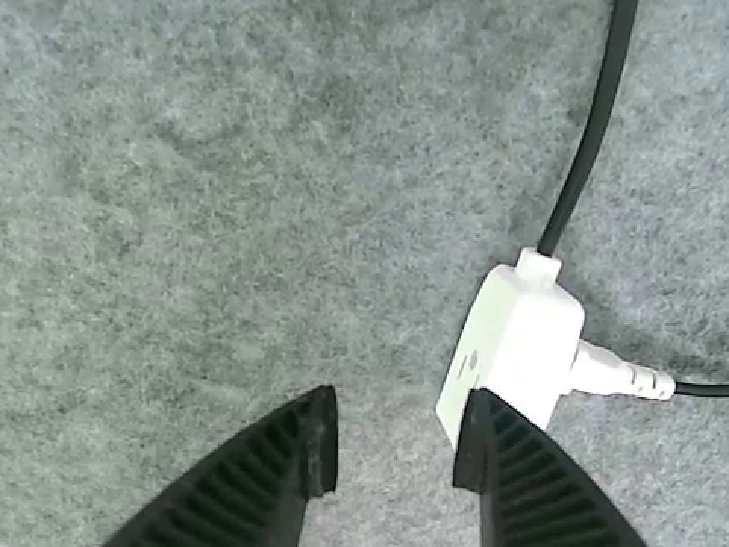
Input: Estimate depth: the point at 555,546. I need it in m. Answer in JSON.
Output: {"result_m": 0.089}
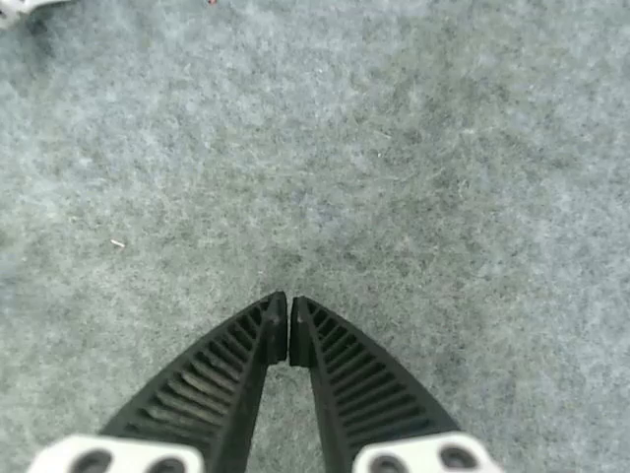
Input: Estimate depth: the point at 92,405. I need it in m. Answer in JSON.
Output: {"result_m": 0.126}
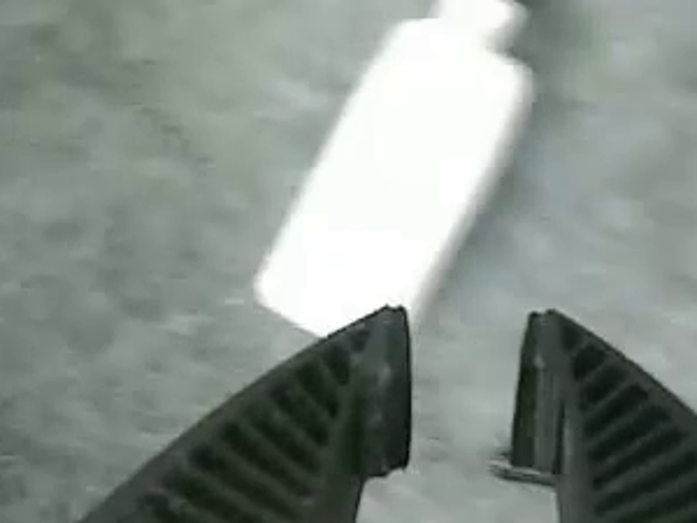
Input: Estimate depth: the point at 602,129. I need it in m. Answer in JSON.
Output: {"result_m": 0.170}
